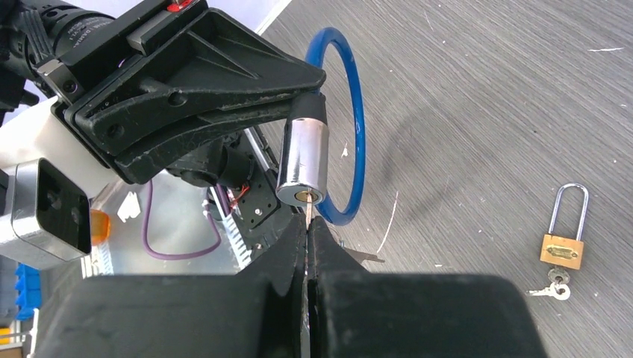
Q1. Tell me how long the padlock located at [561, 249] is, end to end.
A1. 8.1 centimeters

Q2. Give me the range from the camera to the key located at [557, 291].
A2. 29.3 centimeters

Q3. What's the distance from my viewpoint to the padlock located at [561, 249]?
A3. 29.0 centimeters

